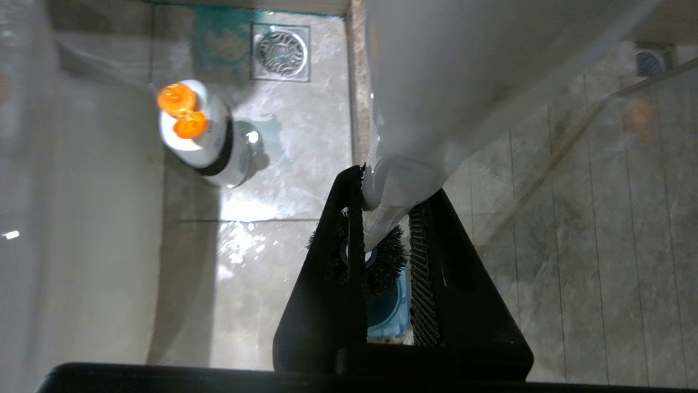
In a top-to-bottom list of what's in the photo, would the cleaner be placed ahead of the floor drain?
no
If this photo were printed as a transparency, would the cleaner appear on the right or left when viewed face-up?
left
